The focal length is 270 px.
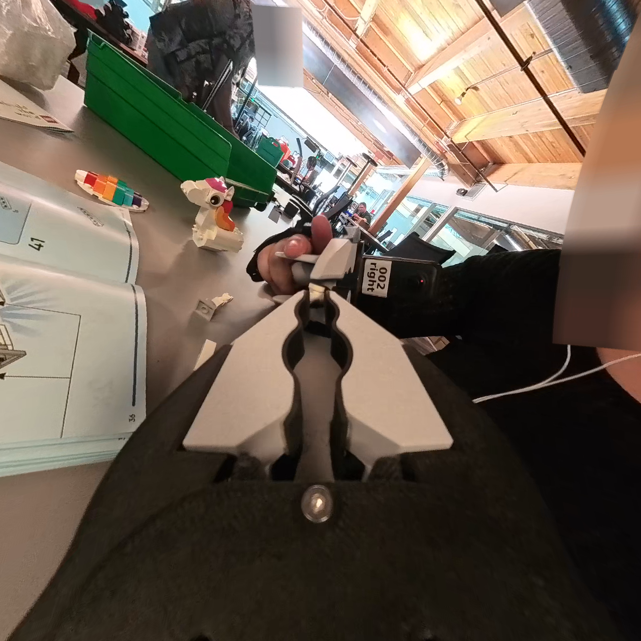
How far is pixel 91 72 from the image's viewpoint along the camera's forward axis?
437 millimetres

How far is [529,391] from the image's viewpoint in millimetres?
243

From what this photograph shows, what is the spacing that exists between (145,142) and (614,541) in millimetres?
713

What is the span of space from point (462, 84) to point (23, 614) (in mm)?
5967

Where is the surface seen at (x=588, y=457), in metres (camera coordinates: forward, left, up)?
(0.189, -0.189, -0.097)

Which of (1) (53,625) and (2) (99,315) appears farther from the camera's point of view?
(2) (99,315)

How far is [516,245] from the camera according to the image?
4797mm

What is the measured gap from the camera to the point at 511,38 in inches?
113.09

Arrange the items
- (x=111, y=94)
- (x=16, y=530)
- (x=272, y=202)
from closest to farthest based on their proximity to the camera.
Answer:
1. (x=16, y=530)
2. (x=111, y=94)
3. (x=272, y=202)

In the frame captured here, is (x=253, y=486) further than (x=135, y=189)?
No

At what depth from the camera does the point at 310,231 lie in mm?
221

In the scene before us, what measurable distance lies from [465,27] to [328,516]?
5.289m

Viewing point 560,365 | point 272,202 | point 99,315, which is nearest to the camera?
point 99,315

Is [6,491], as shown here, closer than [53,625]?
No

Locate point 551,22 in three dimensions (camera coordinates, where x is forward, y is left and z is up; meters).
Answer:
(1.783, -1.532, 1.973)

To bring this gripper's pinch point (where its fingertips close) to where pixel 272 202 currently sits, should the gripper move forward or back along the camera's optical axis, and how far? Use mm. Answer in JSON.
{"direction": "forward", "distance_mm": 1453}

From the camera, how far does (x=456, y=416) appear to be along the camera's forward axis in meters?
0.071

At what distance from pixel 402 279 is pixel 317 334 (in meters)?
0.121

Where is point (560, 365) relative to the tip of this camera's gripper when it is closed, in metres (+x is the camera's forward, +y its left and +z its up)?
(0.090, -0.216, -0.056)

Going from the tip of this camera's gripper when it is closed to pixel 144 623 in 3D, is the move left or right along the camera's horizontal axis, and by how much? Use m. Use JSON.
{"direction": "left", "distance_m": 0.025}

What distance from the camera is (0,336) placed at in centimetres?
11.3

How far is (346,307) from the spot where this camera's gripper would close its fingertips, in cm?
3.9

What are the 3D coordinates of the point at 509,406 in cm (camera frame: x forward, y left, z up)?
(24.4, -17.1, -7.8)

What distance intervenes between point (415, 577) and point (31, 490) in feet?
0.435

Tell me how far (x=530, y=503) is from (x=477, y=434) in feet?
0.051

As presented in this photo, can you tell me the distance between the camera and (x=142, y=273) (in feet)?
0.737

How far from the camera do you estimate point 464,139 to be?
464.9 cm
